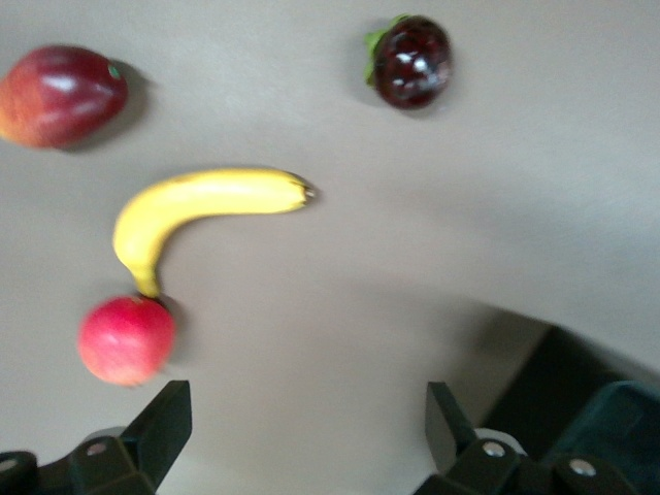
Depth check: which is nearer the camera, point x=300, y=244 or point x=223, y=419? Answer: Point x=300, y=244.
